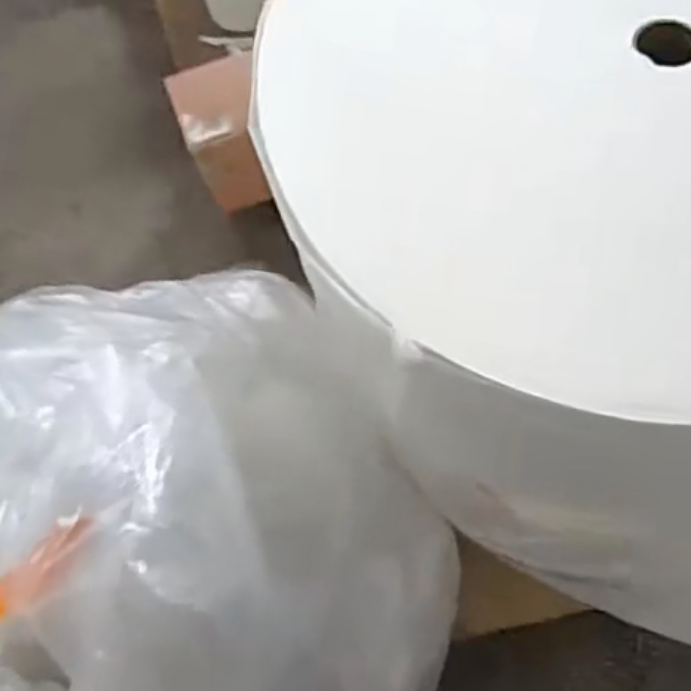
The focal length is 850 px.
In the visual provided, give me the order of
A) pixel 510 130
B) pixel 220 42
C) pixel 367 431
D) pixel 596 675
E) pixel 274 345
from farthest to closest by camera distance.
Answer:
pixel 220 42
pixel 596 675
pixel 274 345
pixel 510 130
pixel 367 431

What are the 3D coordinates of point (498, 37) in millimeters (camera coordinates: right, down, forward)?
(189, -372, 1000)

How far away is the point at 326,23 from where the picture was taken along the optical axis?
988mm

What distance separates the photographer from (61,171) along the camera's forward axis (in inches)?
77.75

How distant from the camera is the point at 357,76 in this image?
3.239 feet

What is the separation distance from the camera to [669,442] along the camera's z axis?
133.8 centimetres

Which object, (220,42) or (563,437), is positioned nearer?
(563,437)

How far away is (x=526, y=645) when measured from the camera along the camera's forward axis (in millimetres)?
1354

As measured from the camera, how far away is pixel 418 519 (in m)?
0.910

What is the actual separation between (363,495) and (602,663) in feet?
2.275

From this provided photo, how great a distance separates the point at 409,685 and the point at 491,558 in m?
0.439

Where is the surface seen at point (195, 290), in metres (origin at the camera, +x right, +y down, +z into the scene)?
(-0.205, -0.080, 1.300)

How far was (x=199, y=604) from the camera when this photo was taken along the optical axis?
823 millimetres

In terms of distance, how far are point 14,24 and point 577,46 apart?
5.232 ft

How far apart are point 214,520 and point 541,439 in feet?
2.341

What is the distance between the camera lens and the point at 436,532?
932 millimetres

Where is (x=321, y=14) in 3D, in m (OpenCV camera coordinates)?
(-0.020, -0.383, 0.994)

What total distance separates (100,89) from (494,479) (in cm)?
128.0

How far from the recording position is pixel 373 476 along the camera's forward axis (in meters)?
0.875

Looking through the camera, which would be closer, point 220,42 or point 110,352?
point 110,352

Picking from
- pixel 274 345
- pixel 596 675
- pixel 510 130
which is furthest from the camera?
pixel 596 675

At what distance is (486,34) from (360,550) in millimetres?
615

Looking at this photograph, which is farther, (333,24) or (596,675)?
(596,675)
